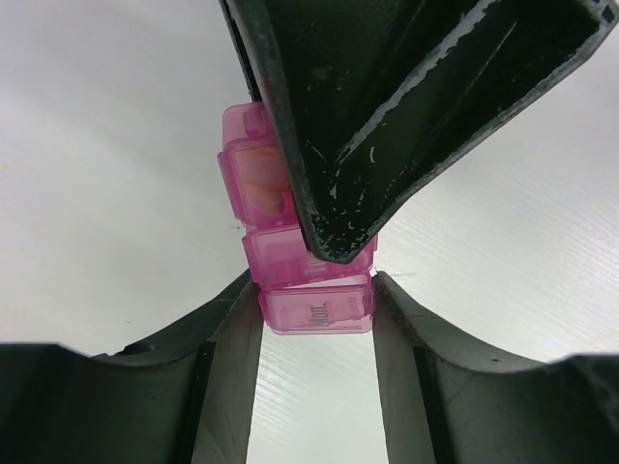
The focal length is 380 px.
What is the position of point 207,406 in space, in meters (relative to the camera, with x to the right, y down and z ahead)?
(-0.021, 0.034, 0.072)

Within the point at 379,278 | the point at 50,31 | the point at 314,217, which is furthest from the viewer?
the point at 50,31

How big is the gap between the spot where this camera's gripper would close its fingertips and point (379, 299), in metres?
0.034

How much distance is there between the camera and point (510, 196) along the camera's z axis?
0.741 ft

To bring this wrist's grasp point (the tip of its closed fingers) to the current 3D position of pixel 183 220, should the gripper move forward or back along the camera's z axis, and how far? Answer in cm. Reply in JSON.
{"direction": "forward", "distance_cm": 6.9}

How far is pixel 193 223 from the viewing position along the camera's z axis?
0.219 metres

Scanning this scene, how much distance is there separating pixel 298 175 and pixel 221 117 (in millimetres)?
149

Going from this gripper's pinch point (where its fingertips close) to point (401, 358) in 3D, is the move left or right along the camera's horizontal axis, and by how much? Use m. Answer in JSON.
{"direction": "right", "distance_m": 0.020}

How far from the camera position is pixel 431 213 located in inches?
8.85

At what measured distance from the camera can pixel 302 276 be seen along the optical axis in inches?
4.81

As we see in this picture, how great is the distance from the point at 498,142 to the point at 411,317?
0.549 ft

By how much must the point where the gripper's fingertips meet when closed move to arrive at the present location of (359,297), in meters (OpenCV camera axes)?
(0.014, 0.003, -0.022)

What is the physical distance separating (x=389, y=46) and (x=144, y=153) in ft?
0.598

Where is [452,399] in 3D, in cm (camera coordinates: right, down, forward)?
(2.1, 2.5, 5.7)

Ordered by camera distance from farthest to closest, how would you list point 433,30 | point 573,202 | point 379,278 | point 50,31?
point 573,202 > point 50,31 > point 379,278 > point 433,30

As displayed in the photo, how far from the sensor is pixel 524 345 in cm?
24.0

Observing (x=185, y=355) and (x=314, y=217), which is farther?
(x=314, y=217)

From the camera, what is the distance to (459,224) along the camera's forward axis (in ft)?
0.744

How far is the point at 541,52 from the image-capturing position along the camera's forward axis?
6.8 centimetres

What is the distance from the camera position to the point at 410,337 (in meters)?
0.084

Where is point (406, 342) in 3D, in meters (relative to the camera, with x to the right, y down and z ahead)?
(0.021, 0.025, 0.085)

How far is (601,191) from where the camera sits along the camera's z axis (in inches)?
8.98

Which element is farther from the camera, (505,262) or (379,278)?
(505,262)

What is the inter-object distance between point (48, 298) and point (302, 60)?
0.230 meters

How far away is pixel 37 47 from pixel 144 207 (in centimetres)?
10.1

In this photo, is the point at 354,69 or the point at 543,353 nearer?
the point at 354,69

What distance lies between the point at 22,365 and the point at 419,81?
2.83 inches
